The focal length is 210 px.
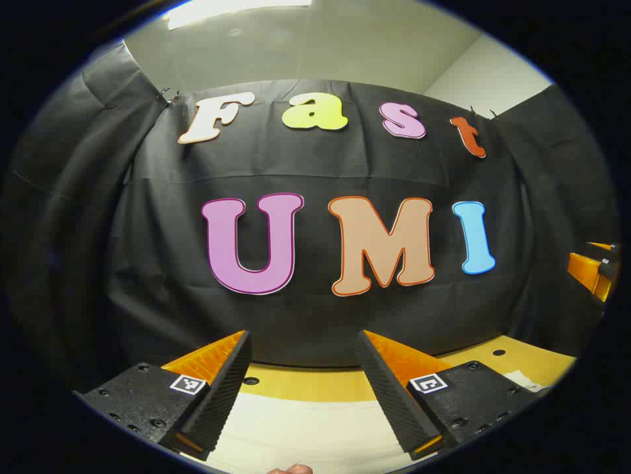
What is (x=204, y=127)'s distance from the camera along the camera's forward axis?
671mm

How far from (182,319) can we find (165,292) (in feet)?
0.418

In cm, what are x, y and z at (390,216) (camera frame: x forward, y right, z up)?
(60.7, 22.8, 6.9)

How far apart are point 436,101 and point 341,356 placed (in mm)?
1362

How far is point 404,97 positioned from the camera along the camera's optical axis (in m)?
0.728

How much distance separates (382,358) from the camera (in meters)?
0.100

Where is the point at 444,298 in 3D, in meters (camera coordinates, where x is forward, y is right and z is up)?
(0.572, 0.425, -0.225)

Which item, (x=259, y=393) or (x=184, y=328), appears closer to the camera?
(x=259, y=393)

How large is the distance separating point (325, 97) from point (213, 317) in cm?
105.0

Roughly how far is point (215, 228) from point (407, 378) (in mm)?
643

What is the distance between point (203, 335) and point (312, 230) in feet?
1.926

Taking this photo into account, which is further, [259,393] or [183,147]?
[183,147]

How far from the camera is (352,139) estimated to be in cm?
67.0

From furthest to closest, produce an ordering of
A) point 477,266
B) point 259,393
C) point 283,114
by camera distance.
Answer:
point 283,114
point 477,266
point 259,393

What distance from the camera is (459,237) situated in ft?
1.960

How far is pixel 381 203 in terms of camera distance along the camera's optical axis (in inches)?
24.16

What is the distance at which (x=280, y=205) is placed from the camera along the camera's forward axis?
0.597 metres

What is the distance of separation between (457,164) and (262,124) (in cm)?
77.5

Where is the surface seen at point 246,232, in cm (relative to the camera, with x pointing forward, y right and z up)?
(60.2, -20.4, 1.7)

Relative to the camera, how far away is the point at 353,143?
66.5 cm

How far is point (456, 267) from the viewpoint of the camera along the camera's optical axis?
58.4cm

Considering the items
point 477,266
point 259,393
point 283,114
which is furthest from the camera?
point 283,114
